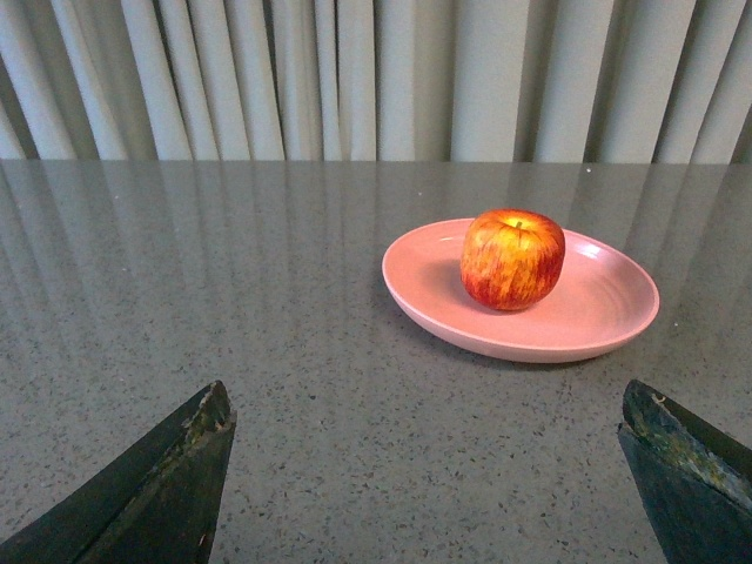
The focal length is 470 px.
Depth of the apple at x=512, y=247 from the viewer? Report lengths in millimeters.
301 millimeters.
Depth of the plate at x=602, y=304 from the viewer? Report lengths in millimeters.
346 millimeters.
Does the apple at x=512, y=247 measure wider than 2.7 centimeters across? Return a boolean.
true
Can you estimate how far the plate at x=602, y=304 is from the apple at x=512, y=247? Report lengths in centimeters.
approx 10.0 centimeters
